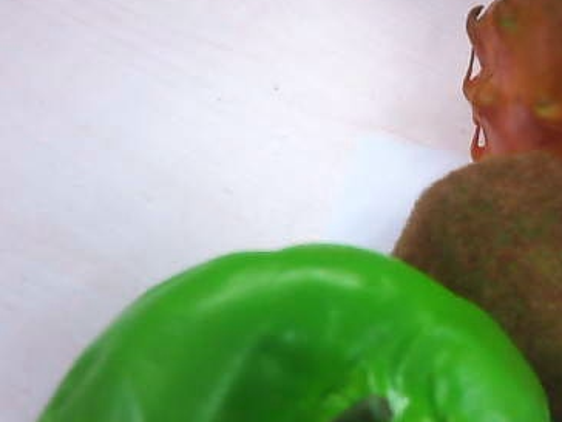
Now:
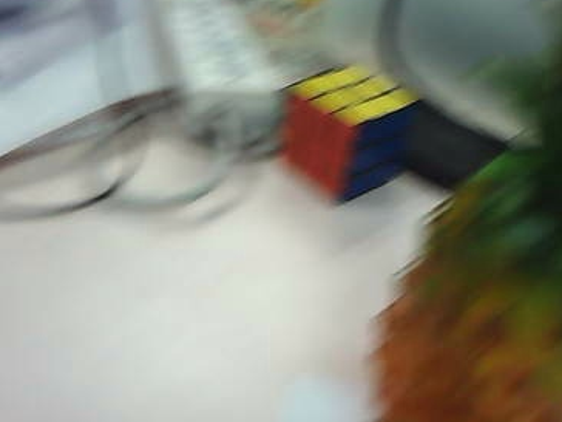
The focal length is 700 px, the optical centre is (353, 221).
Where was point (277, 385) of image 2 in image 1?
[328, 150]
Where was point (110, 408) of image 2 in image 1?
[93, 189]
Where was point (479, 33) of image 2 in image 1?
out of view
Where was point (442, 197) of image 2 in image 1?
out of view
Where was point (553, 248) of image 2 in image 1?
out of view
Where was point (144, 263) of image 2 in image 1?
[143, 9]
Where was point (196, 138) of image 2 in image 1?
out of view
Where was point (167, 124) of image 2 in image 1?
out of view
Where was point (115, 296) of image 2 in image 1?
[103, 50]
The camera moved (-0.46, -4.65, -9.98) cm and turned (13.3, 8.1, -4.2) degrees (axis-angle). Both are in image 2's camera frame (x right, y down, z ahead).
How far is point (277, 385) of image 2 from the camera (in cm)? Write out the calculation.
Same point in image 1: (328, 150)
Lens distortion: small
Without the rotation = (328, 150) rotated by (-13.3, -8.1, 4.2) degrees = (226, 308)
Shift in y = 308 - 385 = -77 px
Pixels from centre = 308 - 221 = 87 px
Depth = (focal length * move down - pixels from centre * move ahead) / shift = (700 * (-4.65) - 87 * (-9.98)) / (-77) = (-3255 - (-868.26)) / (-77) = -2386.74 / (-77) = 31.0 cm
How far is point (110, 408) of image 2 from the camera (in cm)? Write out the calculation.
Same point in image 1: (93, 189)
Lens distortion: small
Without the rotation = (93, 189) rotated by (-13.3, -8.1, 4.2) degrees = (-34, 332)
Shift in x = -34 - 110 = -144 px
Pixels from centre = -34 - 353 = -387 px
Depth = (focal length * move right - pixels from centre * move ahead) / shift = (700 * (-0.46) - (-387) * (-9.98)) / (-144) = (-322 - 3862.26) / (-144) = -4184.26 / (-144) = 29.1 cm
